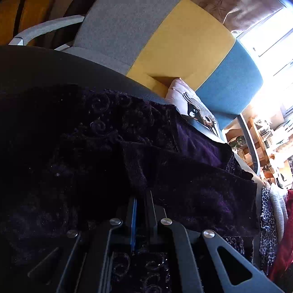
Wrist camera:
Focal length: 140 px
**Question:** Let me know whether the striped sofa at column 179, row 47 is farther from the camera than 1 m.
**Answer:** no

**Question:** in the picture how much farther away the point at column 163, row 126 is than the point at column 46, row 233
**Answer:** Close to 0.106 m.

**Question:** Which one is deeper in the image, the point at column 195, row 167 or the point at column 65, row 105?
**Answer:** The point at column 195, row 167, by depth.

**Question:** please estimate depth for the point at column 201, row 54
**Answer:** Depth: 0.584 m.

